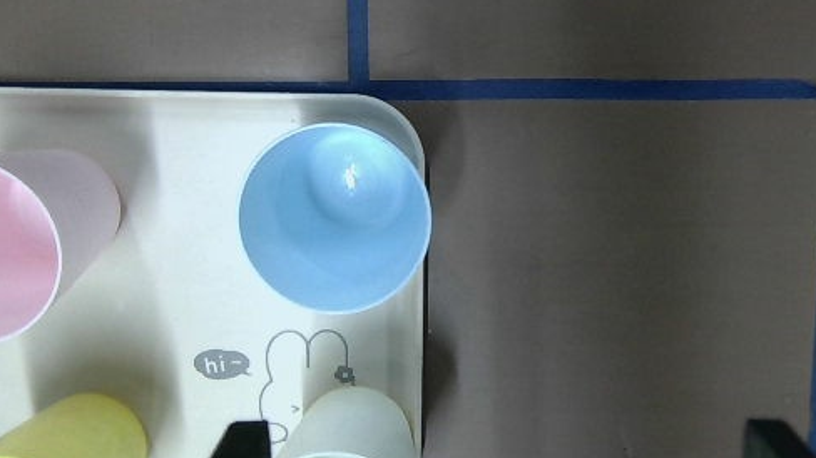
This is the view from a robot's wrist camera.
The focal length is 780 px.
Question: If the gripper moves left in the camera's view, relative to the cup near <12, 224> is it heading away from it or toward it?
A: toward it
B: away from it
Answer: A

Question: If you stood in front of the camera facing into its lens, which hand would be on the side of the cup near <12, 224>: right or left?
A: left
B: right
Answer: B

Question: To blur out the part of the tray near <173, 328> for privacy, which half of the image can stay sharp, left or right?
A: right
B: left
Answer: A

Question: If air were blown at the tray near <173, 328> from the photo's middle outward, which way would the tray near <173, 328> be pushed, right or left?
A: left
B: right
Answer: A

